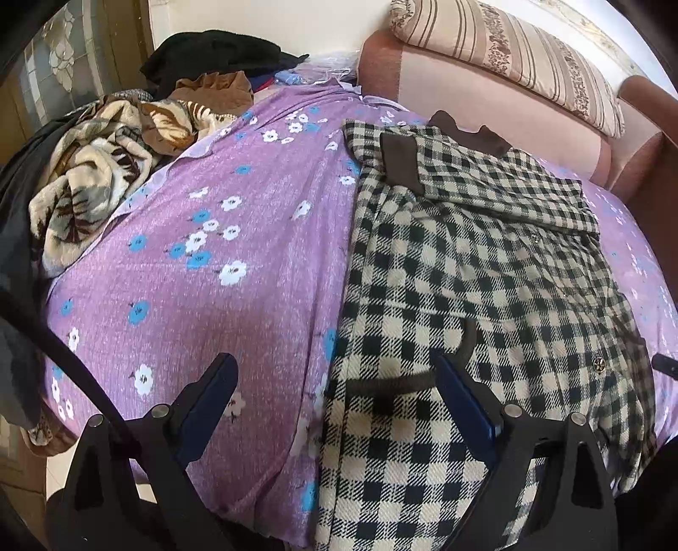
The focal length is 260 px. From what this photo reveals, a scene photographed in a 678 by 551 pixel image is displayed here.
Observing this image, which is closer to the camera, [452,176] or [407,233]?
[407,233]

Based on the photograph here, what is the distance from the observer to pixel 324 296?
7.41 inches

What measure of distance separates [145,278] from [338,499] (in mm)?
233

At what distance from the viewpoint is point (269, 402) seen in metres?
0.147

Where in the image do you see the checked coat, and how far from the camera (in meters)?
(487, 271), 0.208 meters

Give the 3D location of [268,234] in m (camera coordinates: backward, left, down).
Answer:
(-0.232, 0.063, -0.045)

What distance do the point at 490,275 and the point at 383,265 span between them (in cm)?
10.3

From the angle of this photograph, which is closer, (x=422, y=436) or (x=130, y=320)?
(x=422, y=436)

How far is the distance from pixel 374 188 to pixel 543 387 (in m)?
0.246

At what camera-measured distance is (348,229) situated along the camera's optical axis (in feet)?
0.791

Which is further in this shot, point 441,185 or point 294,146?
point 294,146

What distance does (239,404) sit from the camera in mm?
146

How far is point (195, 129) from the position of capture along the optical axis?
365 mm

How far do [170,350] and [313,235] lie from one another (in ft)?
0.500

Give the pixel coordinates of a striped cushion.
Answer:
(509, 55)

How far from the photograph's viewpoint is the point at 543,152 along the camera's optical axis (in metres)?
0.457

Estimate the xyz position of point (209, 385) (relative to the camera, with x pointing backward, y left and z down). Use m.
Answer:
(-0.081, 0.046, 0.037)

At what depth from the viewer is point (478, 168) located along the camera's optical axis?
0.290 m

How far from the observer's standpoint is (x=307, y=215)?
22.3 cm
